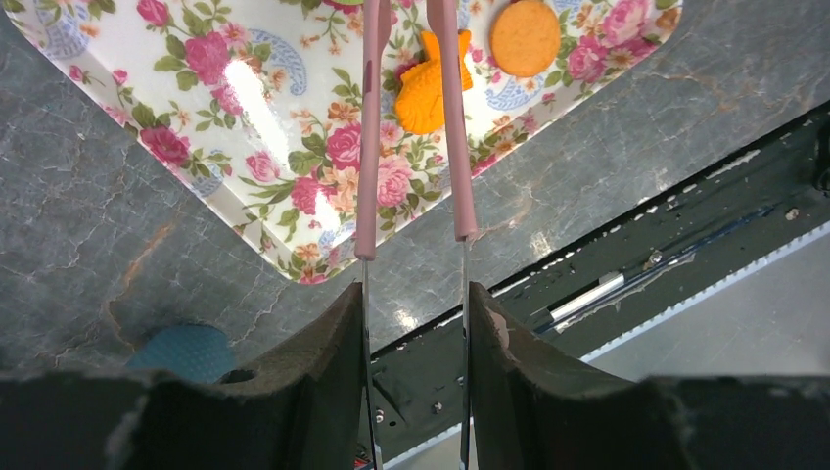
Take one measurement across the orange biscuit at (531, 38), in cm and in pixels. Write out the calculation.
Actual span ≈ 4.3 cm
Endpoints: (489, 38), (560, 38)
Apparent span = 560 - 489 = 71 px
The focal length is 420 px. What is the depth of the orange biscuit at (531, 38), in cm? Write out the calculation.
Distance = focal length × actual span / apparent span = 420 × 4.3 / 71 = 25.4 cm
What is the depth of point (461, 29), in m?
0.24
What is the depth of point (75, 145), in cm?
22.8
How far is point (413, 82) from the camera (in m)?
0.23
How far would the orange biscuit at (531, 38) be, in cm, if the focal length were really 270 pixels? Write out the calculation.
Distance = focal length × actual span / apparent span = 270 × 4.3 / 71 = 16.4 cm
